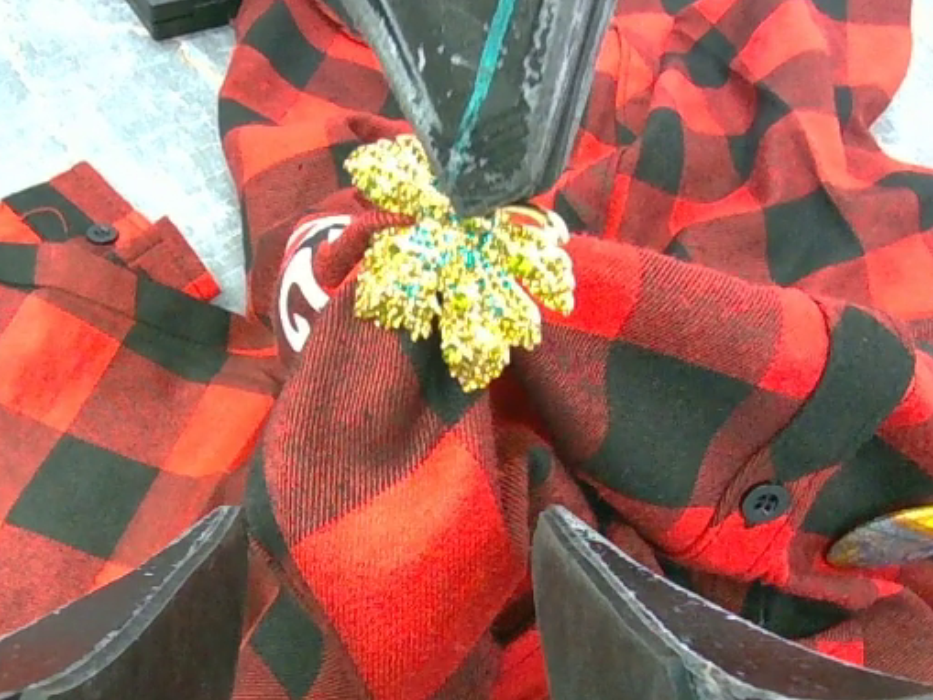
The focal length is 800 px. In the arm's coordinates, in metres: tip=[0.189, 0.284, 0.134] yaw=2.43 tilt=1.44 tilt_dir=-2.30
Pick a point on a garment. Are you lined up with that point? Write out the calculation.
Garment: pixel (845, 354)
Where the gripper would land if lowered straight down: (389, 520)
Offset right in the picture ≈ 0.102 m
Offset up in the picture ≈ 0.043 m
Picture right, in the arm's axes = (cos(yaw), sin(yaw)) = (cos(2.43), sin(2.43)) = (-0.757, 0.653)
Picture up, in the arm's axes = (-sin(yaw), cos(yaw)) = (-0.653, -0.757)
Move = offset right * picture right + offset up * picture up = 0.102 * (-0.757, 0.653) + 0.043 * (-0.653, -0.757) = (-0.105, 0.034) m
New position = tip + move = (0.189, 0.284) + (-0.105, 0.034) = (0.084, 0.318) m
Distance to move = sqrt((-0.105)^2 + 0.034^2) = 0.110 m
Lined up (within 0.02 m)? 0.110 >= 0.02, so no
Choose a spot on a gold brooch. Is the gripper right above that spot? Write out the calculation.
Gold brooch: pixel (457, 273)
Where the gripper would land if lowered straight down: (389, 520)
Offset right in the picture ≈ 0.005 m
Offset up in the picture ≈ 0.024 m
Picture right, in the arm's axes = (cos(yaw), sin(yaw)) = (cos(2.43), sin(2.43)) = (-0.757, 0.653)
Picture up, in the arm's axes = (-sin(yaw), cos(yaw)) = (-0.653, -0.757)
Move = offset right * picture right + offset up * picture up = 0.005 * (-0.757, 0.653) + 0.024 * (-0.653, -0.757) = (-0.019, -0.015) m
New position = tip + move = (0.189, 0.284) + (-0.019, -0.015) = (0.170, 0.269) m
Distance to move = sqrt((-0.019)^2 + (-0.015)^2) = 0.024 m
Lined up (within 0.02 m)? 0.024 >= 0.02, so no
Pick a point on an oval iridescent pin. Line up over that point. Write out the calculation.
Oval iridescent pin: pixel (906, 537)
Where the gripper would land if lowered straight down: (389, 520)
Offset right in the picture ≈ 0.153 m
Offset up in the picture ≈ 0.026 m (measured in the arm's xy plane; from this camera angle, the point appears below the landing spot)
Picture right, in the arm's axes = (cos(yaw), sin(yaw)) = (cos(2.43), sin(2.43)) = (-0.757, 0.653)
Picture up, in the arm's axes = (-sin(yaw), cos(yaw)) = (-0.653, -0.757)
Move = offset right * picture right + offset up * picture up = 0.153 * (-0.757, 0.653) + 0.026 * (-0.653, -0.757) = (-0.133, 0.080) m
New position = tip + move = (0.189, 0.284) + (-0.133, 0.080) = (0.056, 0.364) m
Distance to move = sqrt((-0.133)^2 + 0.080^2) = 0.155 m
Already lined up (within 0.02 m)? 0.155 >= 0.02, so no
